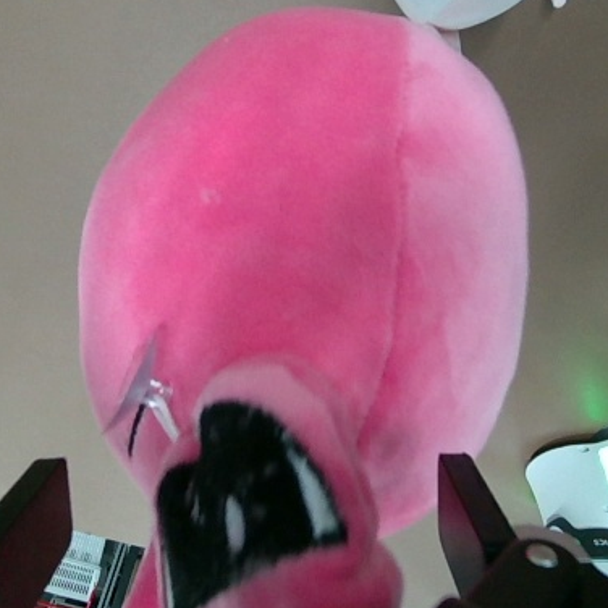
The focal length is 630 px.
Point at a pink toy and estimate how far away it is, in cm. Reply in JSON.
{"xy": [304, 248], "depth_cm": 17.3}
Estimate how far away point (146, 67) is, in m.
0.553
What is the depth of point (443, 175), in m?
0.181
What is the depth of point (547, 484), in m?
0.800
